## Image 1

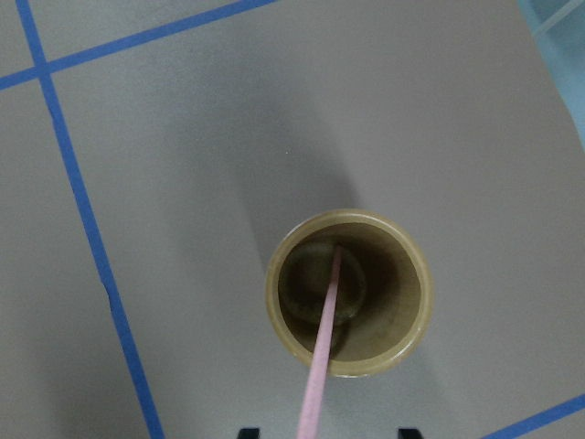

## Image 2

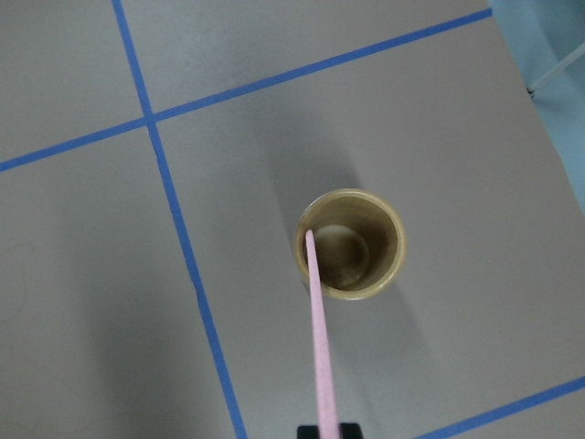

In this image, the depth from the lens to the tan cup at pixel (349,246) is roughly 16 inches.
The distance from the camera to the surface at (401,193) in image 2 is 18 inches.
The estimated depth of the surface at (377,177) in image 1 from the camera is 14 inches.
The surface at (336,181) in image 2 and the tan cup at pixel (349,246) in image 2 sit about 3 inches from each other.
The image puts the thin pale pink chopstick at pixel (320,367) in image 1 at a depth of 7 inches.
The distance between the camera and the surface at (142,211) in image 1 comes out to 13 inches.
